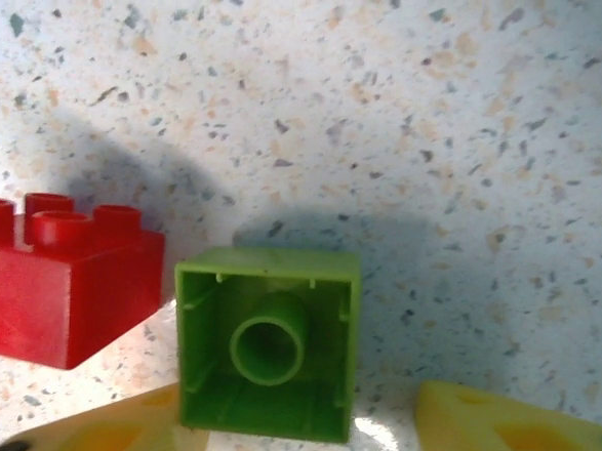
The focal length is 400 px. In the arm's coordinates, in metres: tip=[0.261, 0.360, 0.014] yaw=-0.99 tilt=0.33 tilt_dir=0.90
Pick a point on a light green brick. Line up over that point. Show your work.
Light green brick: pixel (269, 343)
Spot straight below the gripper: (313, 399)
Error right in the picture ≈ -0.009 m
Error up in the picture ≈ 0.015 m
Picture right, in the arm's axes = (cos(yaw), sin(yaw)) = (cos(-0.99), sin(-0.99)) = (0.549, -0.836)
Picture up, in the arm's axes = (-sin(yaw), cos(yaw)) = (0.836, 0.549)
Move = error right * picture right + error up * picture up = -0.009 * (0.549, -0.836) + 0.015 * (0.836, 0.549) = (0.008, 0.016) m
Goal = tip + move = (0.261, 0.360) + (0.008, 0.016) = (0.269, 0.376) m
Length of the move = sqrt(0.008^2 + 0.016^2) = 0.018 m
Lined up before the move (within 0.02 m)? 0.018 < 0.02, so yes
